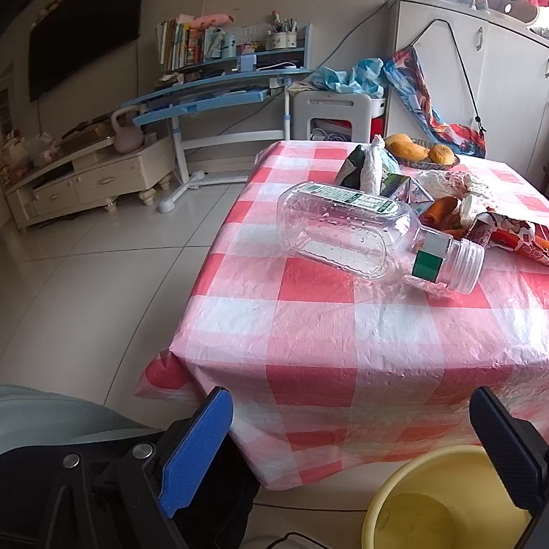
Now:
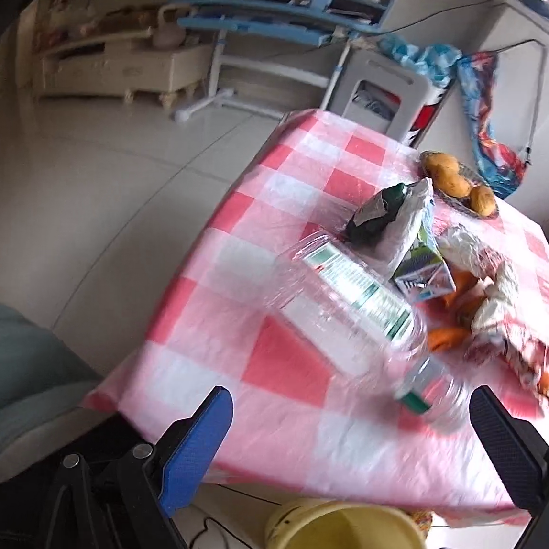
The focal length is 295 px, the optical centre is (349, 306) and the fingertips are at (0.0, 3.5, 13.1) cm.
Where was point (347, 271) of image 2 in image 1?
[334, 191]
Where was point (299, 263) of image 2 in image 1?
[296, 195]
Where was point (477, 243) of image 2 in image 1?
[440, 172]
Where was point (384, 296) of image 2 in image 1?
[367, 197]
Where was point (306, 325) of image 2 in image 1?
[321, 251]
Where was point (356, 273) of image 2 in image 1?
[341, 191]
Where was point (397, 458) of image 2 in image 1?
[439, 328]
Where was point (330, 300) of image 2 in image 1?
[328, 209]
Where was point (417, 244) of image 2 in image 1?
[386, 175]
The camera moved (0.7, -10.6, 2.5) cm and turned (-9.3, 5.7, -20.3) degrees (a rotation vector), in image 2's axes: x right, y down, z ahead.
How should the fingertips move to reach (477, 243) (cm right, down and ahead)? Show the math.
In image 1: (440, 172)
Lens distortion: too large to triangulate
Depth ≈ 28.9 cm
Right of the camera ≈ 13.7 cm
Down from the camera ≈ -6.8 cm
Offset = (right, down, depth) - fingertips = (13.7, -6.8, 28.9) - (0.0, 3.5, 13.1) = (13.7, -10.3, 15.8) cm
If I closed now, would that point be between the fingertips? no
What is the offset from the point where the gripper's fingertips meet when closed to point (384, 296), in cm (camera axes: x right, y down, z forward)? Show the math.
In image 1: (367, 197)
Lens distortion: small
With the camera's turn undone = (367, 197) rotated by (9.3, -5.7, 20.3) degrees = (386, 150)
Shift in y = 150 - 296 = -146 px
Pixels from centre = 150 - 306 = -156 px
Depth = (focal length · move down - pixels from centre · move ahead) / shift = (295 · (-10.6) - (-156) · 2.5) / (-146) = (-3127 - (-390)) / (-146) = -2737 / (-146) = 18.7 cm
Right of the camera = (x - centre x) · depth / focal length = (384 - 349) · 18.7 / 295 = 2.2 cm
Down from the camera = (y - centre y) · depth / focal length = (296 - 306) · 18.7 / 295 = -0.6 cm
Offset = (right, down, depth) - fingertips = (2.2, -0.6, 18.7) - (0.0, 3.5, 13.1) = (2.2, -4.1, 5.6) cm
If I closed now, would that point be between the fingertips? no
